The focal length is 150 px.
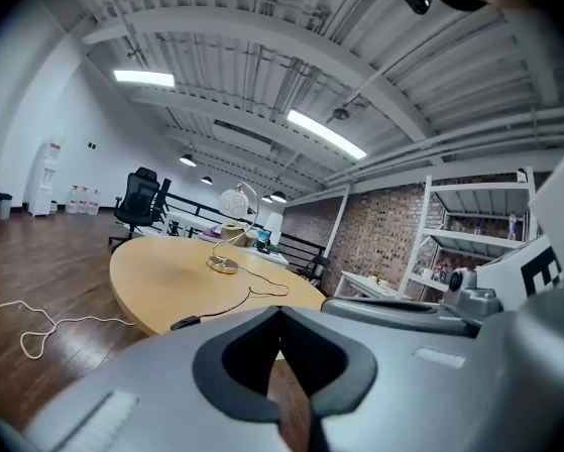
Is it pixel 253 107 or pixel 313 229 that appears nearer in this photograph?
pixel 253 107

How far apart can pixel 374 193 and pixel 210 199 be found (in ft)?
15.22

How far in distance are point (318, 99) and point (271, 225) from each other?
6.550 ft

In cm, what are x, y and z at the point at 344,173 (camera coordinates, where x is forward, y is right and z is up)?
(290.2, 127.0, 108.2)

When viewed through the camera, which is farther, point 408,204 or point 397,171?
point 397,171

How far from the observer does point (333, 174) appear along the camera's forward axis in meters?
3.48

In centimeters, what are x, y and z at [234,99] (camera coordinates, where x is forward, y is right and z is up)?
(226.4, -84.8, 232.9)

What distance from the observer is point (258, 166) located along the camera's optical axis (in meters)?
4.44

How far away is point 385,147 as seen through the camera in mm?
2195

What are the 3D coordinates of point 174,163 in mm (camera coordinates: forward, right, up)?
(4376, -3685, 2168)

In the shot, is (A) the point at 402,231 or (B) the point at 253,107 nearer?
(A) the point at 402,231

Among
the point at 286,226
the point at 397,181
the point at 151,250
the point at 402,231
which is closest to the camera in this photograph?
the point at 151,250

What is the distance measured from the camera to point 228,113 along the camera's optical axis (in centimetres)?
246.8

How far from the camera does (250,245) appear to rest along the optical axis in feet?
4.61

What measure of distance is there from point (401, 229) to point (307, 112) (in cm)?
235.2

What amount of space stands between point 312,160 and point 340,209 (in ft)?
4.71

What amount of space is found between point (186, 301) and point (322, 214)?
13.578 ft

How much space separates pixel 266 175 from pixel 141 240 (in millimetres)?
4648

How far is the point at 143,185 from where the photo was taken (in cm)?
174.2

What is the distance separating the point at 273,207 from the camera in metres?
5.25

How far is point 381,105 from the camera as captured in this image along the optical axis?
122.9 cm

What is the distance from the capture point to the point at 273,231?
1364 mm

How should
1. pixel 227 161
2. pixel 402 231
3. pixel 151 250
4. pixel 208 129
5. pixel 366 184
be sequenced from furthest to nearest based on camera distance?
1. pixel 227 161
2. pixel 208 129
3. pixel 366 184
4. pixel 402 231
5. pixel 151 250
